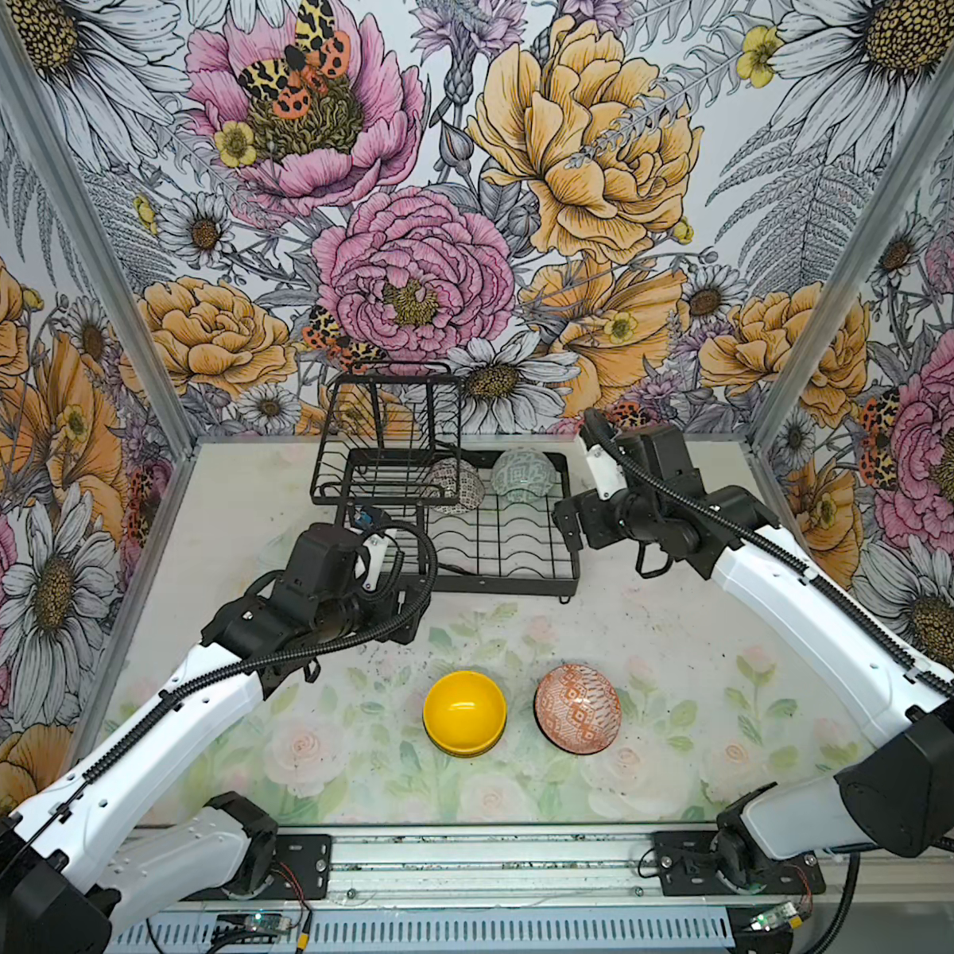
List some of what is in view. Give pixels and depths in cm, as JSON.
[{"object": "yellow bowl", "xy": [465, 713], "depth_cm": 84.0}, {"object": "red orange patterned bowl", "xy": [577, 709], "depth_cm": 86.0}]
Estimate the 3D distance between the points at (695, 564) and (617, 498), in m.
0.15
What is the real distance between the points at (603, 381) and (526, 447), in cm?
23.2
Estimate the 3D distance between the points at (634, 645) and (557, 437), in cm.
49.8
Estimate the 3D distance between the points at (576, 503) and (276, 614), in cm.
36.9
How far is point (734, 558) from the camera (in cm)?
52.3
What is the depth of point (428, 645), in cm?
94.8
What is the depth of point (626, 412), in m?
1.24
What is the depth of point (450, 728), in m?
0.83
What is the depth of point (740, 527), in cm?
53.6
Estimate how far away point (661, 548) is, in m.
0.60
